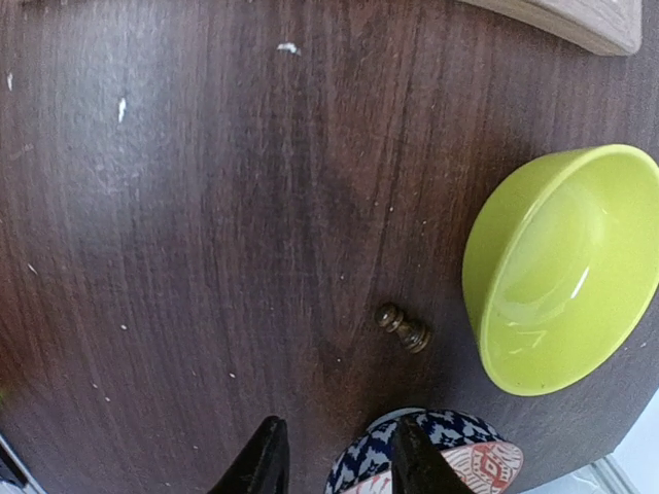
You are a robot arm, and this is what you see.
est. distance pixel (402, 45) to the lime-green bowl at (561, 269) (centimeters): 13
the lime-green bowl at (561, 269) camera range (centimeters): 15
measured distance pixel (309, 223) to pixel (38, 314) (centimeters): 15
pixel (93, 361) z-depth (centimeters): 15
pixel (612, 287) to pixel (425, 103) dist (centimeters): 14
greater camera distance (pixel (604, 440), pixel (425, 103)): pixel (604, 440)
